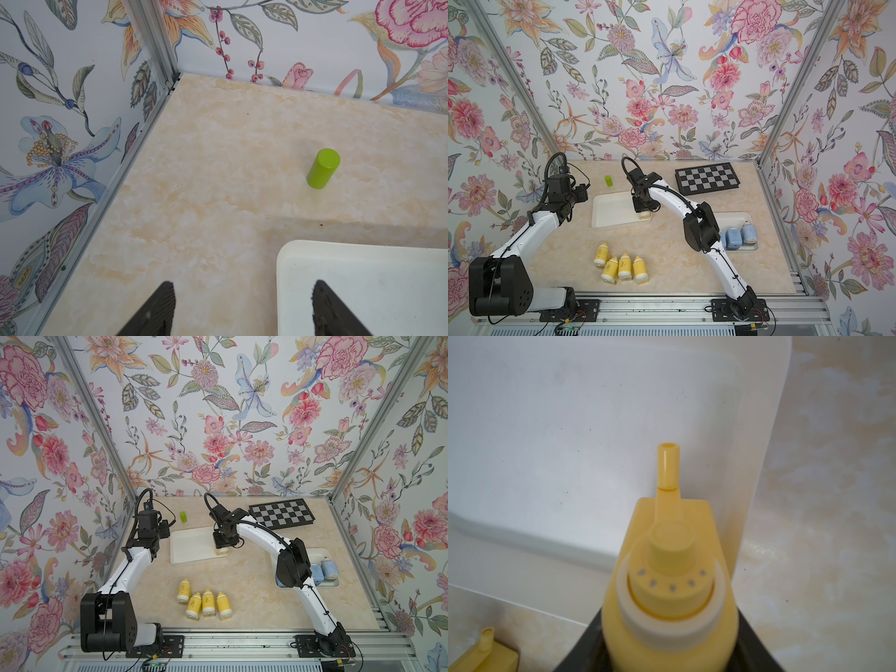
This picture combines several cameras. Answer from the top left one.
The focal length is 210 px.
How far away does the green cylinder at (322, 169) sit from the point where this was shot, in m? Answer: 0.27
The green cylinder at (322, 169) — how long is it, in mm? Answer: 61
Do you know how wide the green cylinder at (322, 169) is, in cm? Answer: 3
